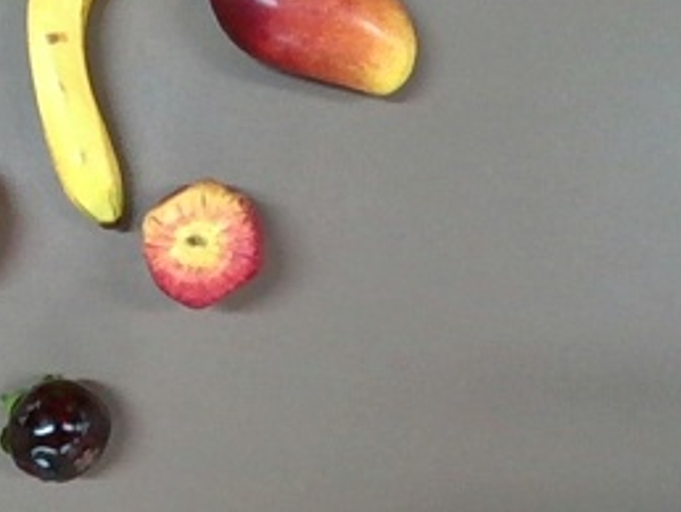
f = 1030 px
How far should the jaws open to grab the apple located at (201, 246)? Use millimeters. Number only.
66
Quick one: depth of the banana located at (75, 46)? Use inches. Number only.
22.4
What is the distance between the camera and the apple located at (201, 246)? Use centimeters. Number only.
55.4
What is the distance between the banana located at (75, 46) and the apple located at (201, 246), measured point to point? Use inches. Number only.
5.3
